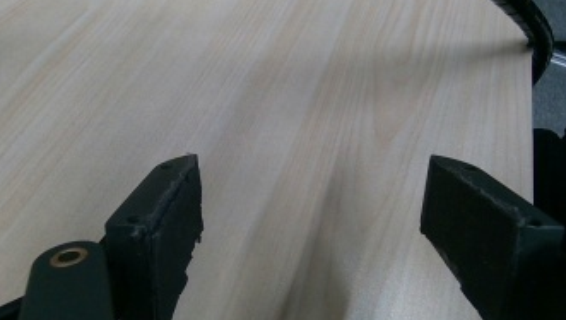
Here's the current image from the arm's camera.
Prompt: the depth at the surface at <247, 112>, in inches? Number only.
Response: 6.6

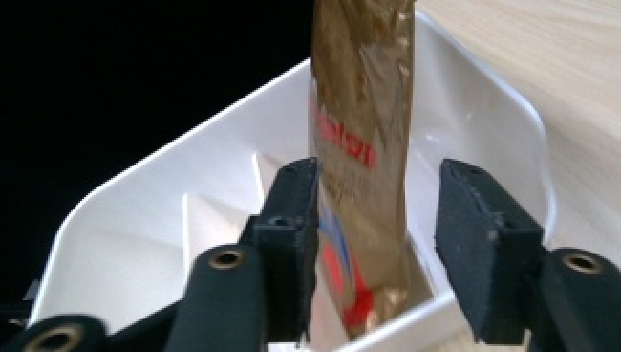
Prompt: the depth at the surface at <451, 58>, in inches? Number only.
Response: 8.0

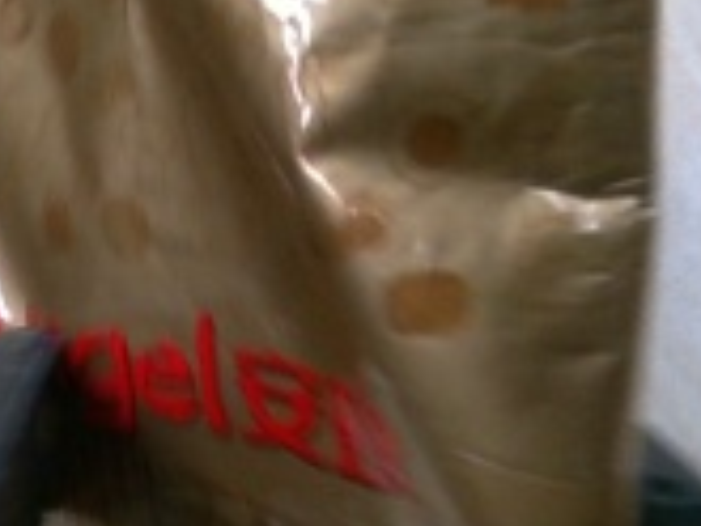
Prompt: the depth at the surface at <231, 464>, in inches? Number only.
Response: 3.4

